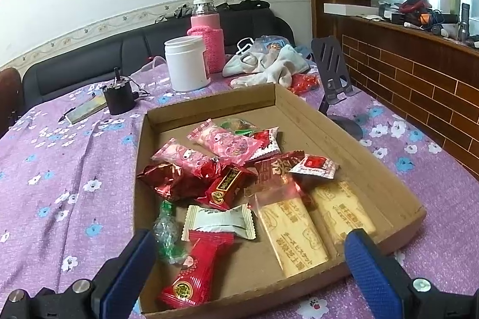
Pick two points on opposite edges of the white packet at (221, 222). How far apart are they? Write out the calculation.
True size ~ 5.7 cm
Edge pixels: (184, 222), (253, 222)
Size in the image = 253 - 184 = 69 px
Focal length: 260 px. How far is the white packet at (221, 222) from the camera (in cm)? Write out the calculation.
Depth = focal length * true size / size in the image = 260 * 5.7 / 69 = 21.5 cm
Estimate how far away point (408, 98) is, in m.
0.839
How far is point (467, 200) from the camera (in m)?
0.189
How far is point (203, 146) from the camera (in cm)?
31.5
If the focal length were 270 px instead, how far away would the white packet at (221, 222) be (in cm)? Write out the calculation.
Depth = focal length * true size / size in the image = 270 * 5.7 / 69 = 22.3 cm
